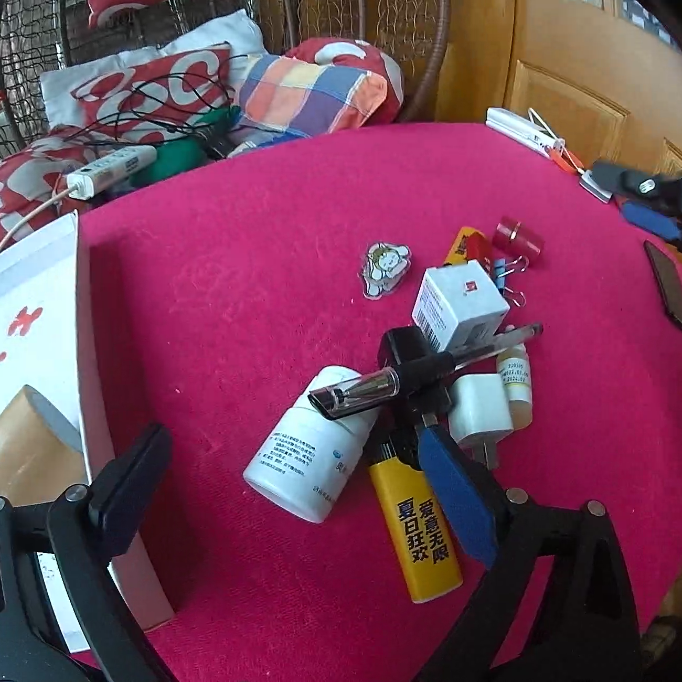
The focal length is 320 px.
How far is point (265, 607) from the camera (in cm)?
10.1
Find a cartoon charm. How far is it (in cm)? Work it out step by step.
Location: (382, 267)
Endpoints: (361, 269), (405, 274)
Size in pixels = √((405 − 361)² + (274 − 269)²) = 44 px
Actual size ≈ 2.7 cm
Depth = focal length × actual size / size in pixels = 320 × 2.7 / 44 = 19.6 cm
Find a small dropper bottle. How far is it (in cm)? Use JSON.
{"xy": [516, 385], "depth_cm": 13.1}
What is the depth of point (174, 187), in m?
0.295
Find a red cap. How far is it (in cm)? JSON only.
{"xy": [516, 236], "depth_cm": 19.2}
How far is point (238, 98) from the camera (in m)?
0.511
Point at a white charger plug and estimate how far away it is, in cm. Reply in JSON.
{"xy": [480, 409], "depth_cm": 11.9}
